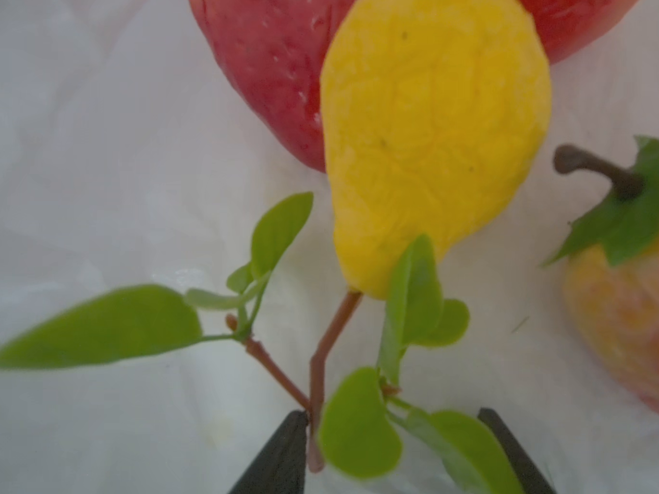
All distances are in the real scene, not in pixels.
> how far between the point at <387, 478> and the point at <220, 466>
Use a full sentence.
A string stretched from the point at <387, 478> to the point at <220, 466> would measure 2.4 inches.
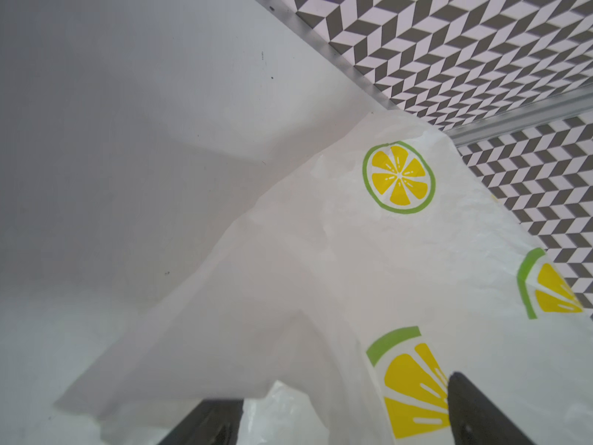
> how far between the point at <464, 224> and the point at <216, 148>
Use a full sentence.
A string stretched from the point at <464, 224> to the point at <216, 148> would measure 7.8 inches.
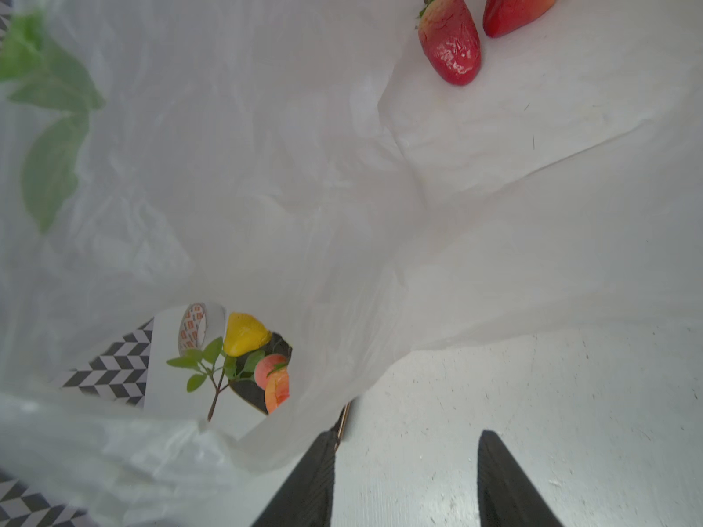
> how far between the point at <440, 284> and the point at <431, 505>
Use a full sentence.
A string stretched from the point at <440, 284> to the point at <431, 505> would measure 6.8 inches.
